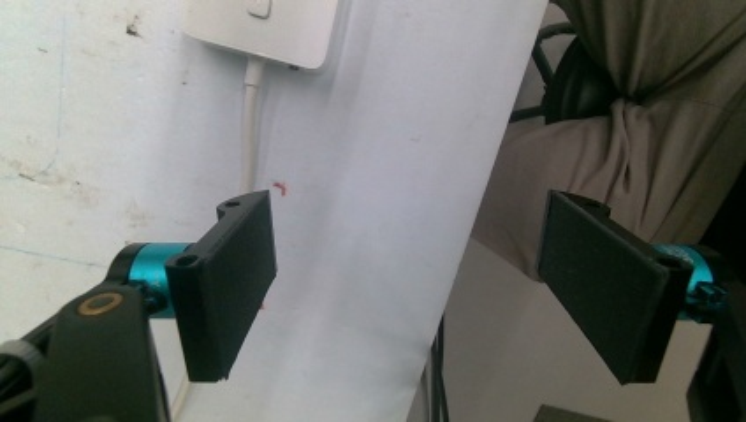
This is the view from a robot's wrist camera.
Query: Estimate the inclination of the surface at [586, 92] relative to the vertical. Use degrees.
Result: 51°
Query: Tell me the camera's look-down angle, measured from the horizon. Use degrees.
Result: 75°
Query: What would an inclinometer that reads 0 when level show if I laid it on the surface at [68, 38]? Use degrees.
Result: 0°
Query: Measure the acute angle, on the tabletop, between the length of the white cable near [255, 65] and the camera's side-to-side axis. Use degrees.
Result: 80°
